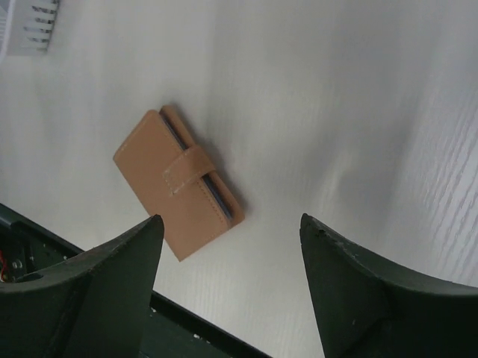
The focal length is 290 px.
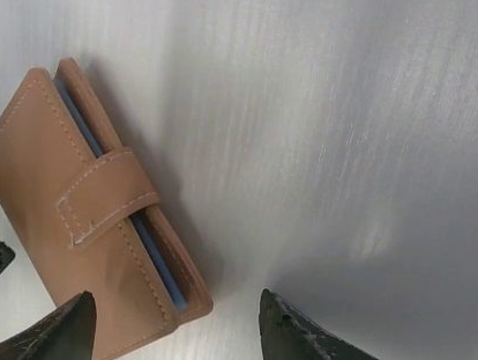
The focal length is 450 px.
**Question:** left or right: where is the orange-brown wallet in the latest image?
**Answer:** Left

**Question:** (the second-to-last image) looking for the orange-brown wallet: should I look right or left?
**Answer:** Left

